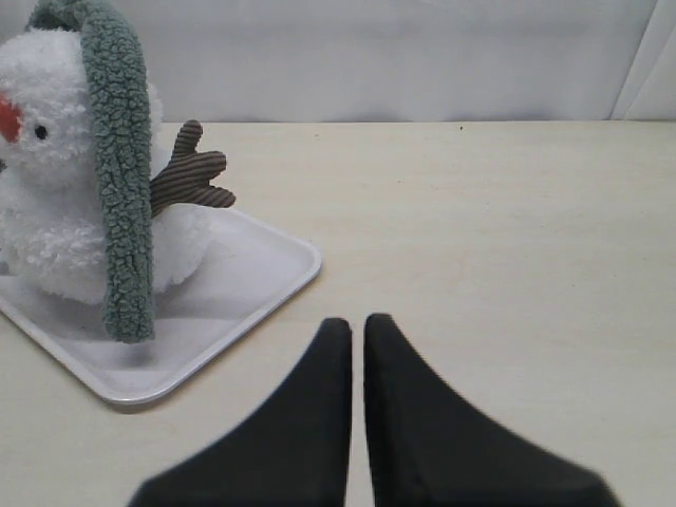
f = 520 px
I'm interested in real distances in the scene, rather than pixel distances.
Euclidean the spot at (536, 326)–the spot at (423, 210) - 6.5 inches.
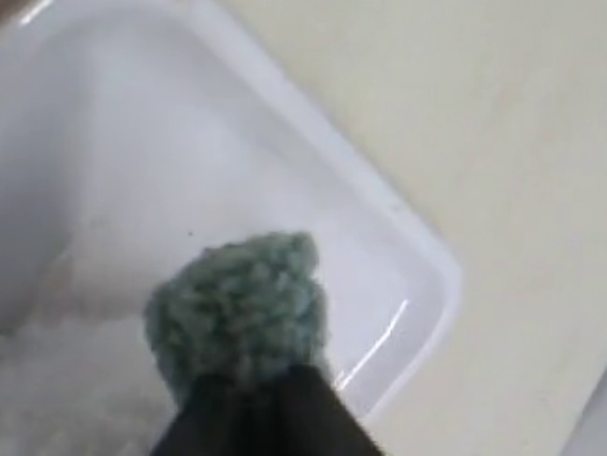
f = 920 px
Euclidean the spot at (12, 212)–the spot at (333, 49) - 3.3 inches.
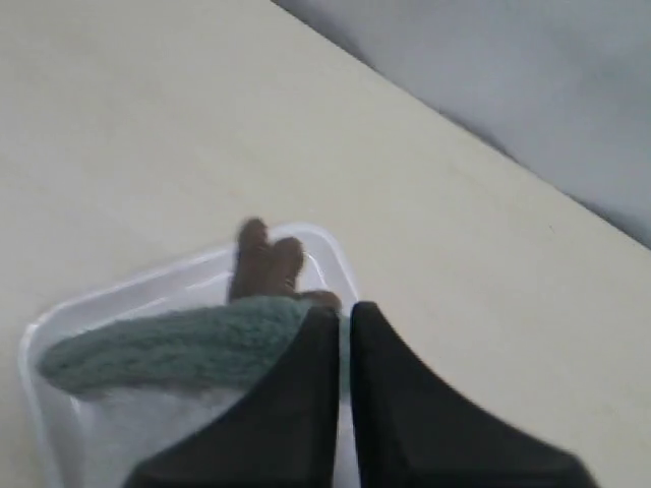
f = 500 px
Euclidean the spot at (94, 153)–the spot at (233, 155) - 3.6 inches.
